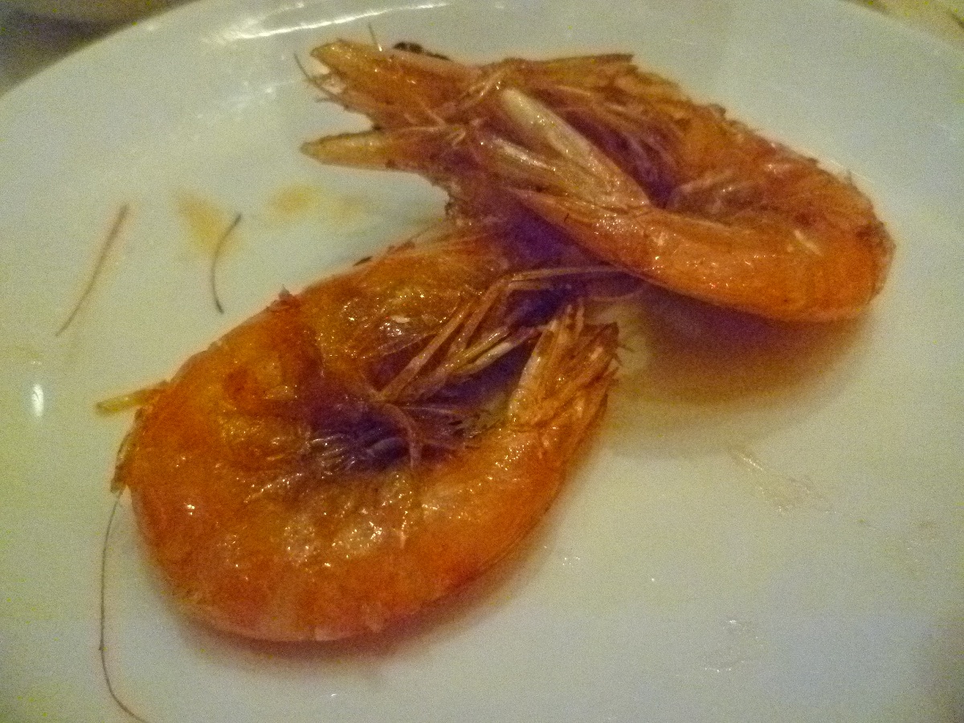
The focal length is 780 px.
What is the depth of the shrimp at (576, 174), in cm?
17.3
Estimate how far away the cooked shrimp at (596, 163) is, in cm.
17.3
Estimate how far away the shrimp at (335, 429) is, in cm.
14.6
